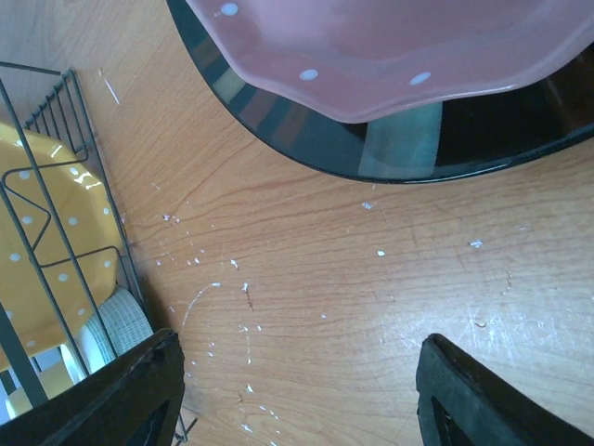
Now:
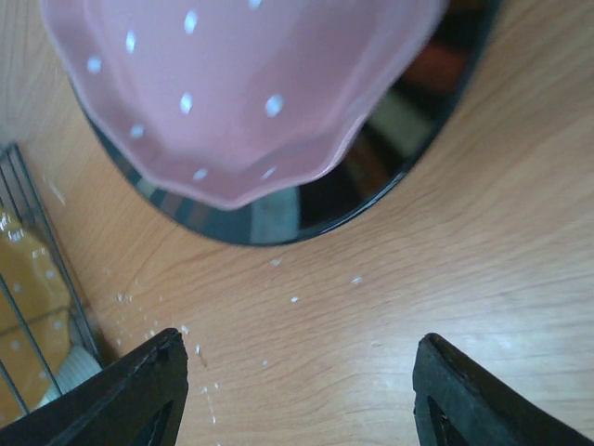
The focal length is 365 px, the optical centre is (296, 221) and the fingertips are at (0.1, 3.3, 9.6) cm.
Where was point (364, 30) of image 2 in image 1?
out of view
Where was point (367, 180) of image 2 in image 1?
[573, 107]
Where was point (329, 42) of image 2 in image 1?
out of view
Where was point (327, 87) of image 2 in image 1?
out of view
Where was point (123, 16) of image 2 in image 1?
out of view
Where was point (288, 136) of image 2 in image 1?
[457, 28]
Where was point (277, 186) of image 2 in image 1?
[432, 98]
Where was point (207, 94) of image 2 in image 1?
out of view
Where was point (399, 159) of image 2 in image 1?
out of view
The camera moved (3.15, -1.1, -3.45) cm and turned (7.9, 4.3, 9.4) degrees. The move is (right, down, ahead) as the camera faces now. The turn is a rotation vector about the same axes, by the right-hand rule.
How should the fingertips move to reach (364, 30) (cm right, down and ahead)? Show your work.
In image 1: out of view, so can't triangulate
Depth: about 11.3 cm
Right of the camera = (x - centre x) * depth / focal length = (364 - 296) * 11.3 / 365 = 2.1 cm
Down from the camera = (y - centre y) * depth / focal length = (30 - 221) * 11.3 / 365 = -5.9 cm
Offset = (right, down, depth) - fingertips = (2.1, -5.9, 11.3) - (0.1, 3.3, 9.6) = (2.0, -9.2, 1.7) cm
Between the fingers? no
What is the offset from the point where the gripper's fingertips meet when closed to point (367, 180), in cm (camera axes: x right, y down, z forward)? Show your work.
In image 1: (573, 107)
Lens distortion: small
With the camera's turn undone = (573, 107) rotated by (-7.9, -4.3, -9.4) degrees = (507, 127)
Parallax in x = 507 - 367 = 140 px
Pixels from centre = 507 - 296 = 211 px
Depth = (focal length * move right - pixels from centre * move ahead) / parallax = (365 * 3.15 - 211 * (-3.45)) / 140 = (1149.75 - (-727.95)) / 140 = 1877.7 / 140 = 13.4 cm
Right of the camera = (x - centre x) * depth / focal length = (367 - 296) * 13.4 / 365 = 2.6 cm
Down from the camera = (y - centre y) * depth / focal length = (180 - 221) * 13.4 / 365 = -1.5 cm
Offset = (right, down, depth) - fingertips = (2.6, -1.5, 13.4) - (0.1, 3.3, 9.6) = (2.5, -4.8, 3.8) cm
Between the fingers? no
